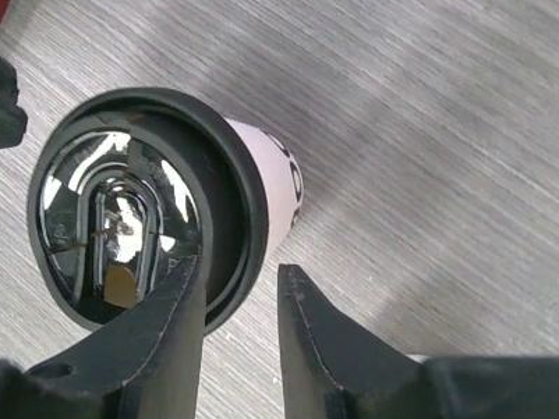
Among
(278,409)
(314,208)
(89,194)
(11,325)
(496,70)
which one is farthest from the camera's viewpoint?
(11,325)

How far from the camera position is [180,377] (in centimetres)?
9.9

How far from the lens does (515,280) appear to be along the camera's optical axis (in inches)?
10.00

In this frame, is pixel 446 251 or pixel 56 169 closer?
pixel 56 169

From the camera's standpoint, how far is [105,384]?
0.215 feet

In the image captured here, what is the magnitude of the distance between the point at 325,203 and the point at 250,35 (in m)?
0.093

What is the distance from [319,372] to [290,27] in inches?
8.75

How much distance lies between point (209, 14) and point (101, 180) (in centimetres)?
14.3

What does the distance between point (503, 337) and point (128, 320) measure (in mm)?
212

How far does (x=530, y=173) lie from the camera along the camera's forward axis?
0.246 meters

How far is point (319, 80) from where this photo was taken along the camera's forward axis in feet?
0.875

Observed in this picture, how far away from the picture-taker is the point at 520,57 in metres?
0.241

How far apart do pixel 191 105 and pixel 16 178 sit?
0.208m

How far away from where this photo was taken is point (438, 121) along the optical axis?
0.833ft

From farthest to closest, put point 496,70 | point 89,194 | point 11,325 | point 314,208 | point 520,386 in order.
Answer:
point 11,325 > point 314,208 > point 496,70 > point 89,194 > point 520,386

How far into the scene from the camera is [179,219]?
0.163 meters

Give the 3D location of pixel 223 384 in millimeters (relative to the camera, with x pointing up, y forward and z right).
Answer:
(-99, 305, -32)

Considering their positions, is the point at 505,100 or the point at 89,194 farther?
the point at 505,100

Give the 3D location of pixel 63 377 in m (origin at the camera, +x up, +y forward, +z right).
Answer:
(-0.022, 0.071, -0.029)

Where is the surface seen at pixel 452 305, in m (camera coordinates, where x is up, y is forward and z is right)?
(-0.046, 0.263, 0.082)

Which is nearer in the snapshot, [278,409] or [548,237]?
[548,237]

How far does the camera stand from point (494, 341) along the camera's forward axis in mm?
260

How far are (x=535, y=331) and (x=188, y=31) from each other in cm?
22.4
